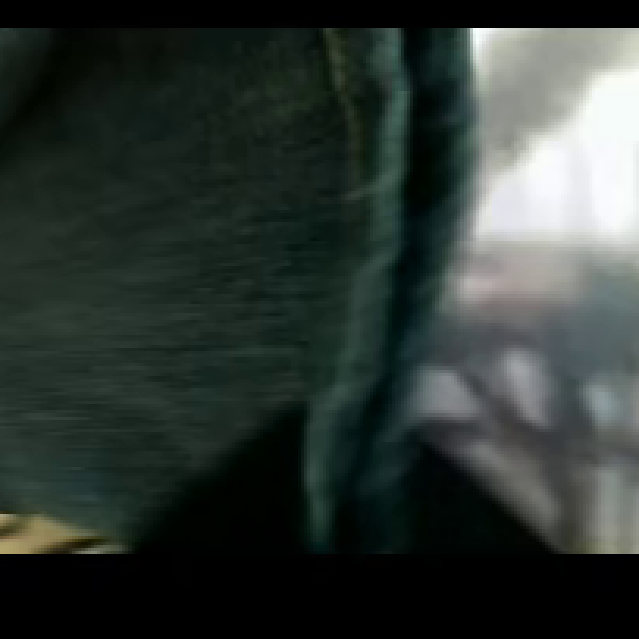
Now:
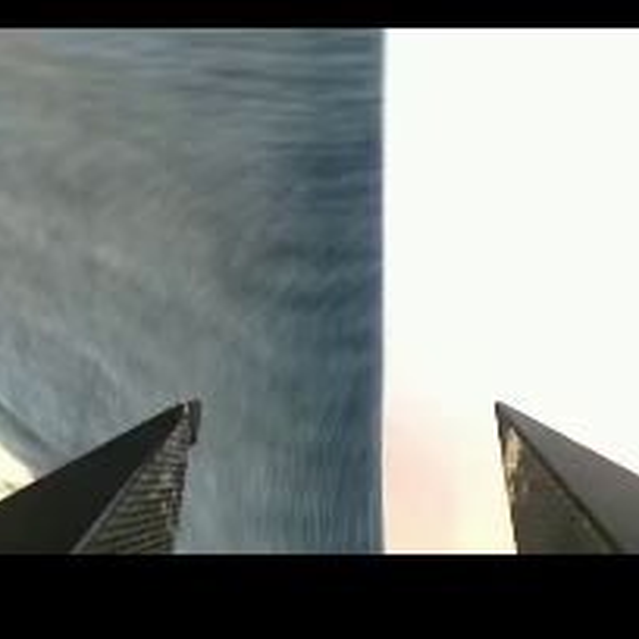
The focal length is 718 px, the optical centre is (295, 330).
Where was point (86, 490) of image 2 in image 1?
on the gripper
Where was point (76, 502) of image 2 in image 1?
on the gripper
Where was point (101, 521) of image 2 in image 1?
on the gripper
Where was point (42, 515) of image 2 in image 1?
on the gripper
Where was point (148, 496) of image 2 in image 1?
on the gripper
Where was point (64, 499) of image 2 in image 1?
on the gripper
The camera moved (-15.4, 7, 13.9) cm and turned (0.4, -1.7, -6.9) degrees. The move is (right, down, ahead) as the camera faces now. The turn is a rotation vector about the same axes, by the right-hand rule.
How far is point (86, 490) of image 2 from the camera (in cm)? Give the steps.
In image 1: it moves with the camera, so can't triangulate
Depth by eye ≈ 12.6 cm
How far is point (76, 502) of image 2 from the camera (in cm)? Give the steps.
In image 1: it moves with the camera, so can't triangulate
Depth by eye ≈ 12.1 cm
